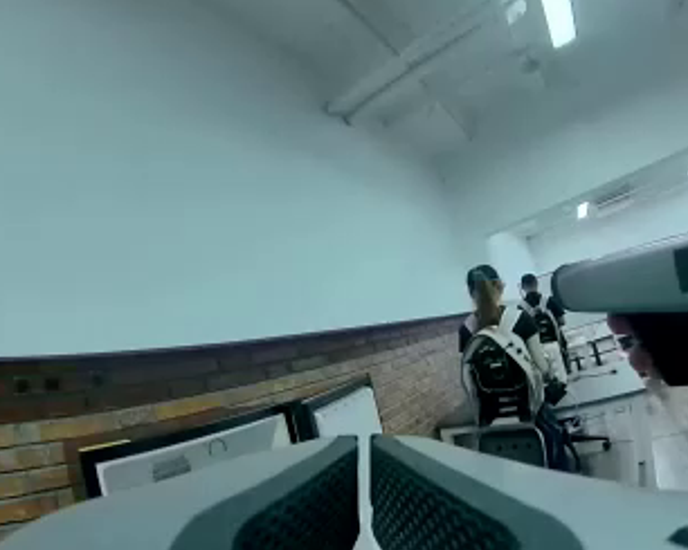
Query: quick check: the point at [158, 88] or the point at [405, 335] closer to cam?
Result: the point at [158, 88]
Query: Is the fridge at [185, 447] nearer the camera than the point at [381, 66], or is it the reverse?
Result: the fridge at [185, 447]
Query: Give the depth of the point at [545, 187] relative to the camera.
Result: 294 cm
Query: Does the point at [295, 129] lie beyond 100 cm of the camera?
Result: yes
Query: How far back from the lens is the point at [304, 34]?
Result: 179 cm
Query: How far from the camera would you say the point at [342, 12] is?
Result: 171 cm
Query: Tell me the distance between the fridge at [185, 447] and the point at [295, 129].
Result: 155 cm
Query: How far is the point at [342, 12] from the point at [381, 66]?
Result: 40 cm
